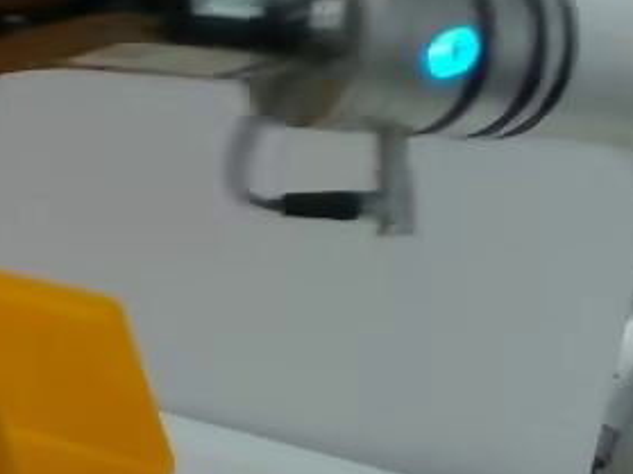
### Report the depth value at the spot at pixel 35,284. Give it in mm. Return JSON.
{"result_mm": 539}

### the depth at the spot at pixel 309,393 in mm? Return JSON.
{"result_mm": 837}

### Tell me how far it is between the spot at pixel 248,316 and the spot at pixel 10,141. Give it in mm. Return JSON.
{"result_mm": 188}

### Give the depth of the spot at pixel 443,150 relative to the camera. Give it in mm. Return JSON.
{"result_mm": 805}

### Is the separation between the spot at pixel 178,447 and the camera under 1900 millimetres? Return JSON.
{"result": true}

